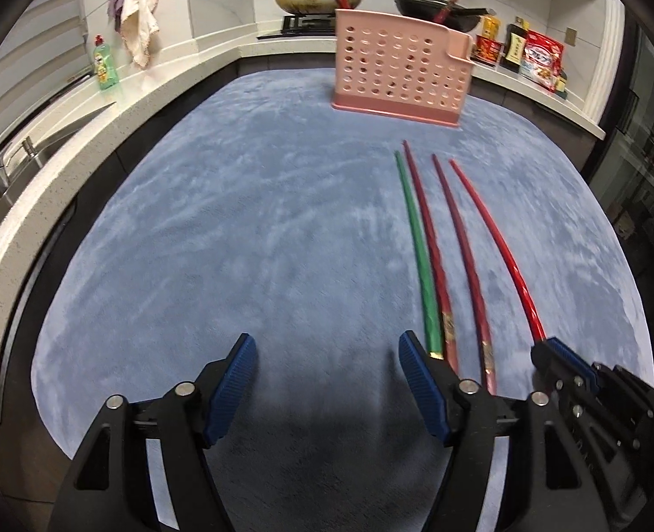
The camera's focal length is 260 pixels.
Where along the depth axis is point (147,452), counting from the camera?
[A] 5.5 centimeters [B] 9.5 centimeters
[B] 9.5 centimeters
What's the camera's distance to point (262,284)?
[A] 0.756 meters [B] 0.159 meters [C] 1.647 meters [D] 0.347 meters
[B] 0.159 meters
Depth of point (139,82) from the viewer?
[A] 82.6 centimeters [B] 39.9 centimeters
[B] 39.9 centimeters
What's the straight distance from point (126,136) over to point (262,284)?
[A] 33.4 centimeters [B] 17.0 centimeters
[A] 33.4 centimeters
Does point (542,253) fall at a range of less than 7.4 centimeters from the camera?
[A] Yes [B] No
[B] No
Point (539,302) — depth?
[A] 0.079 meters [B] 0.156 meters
[B] 0.156 meters
